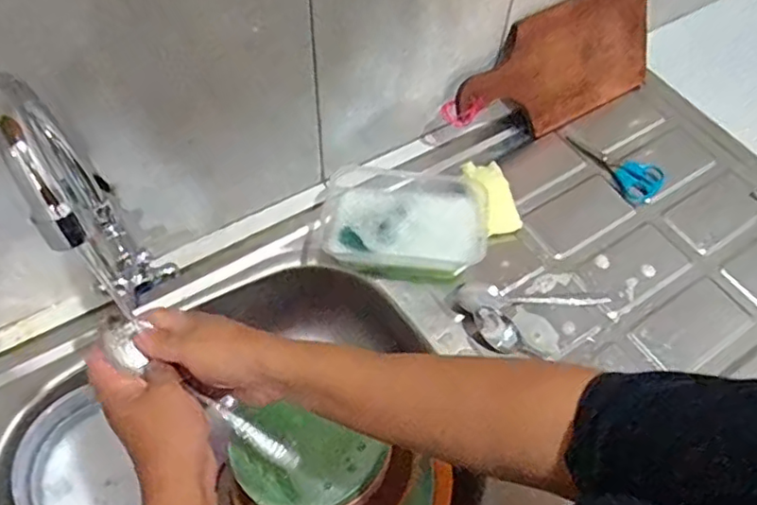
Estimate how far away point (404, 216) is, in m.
0.634
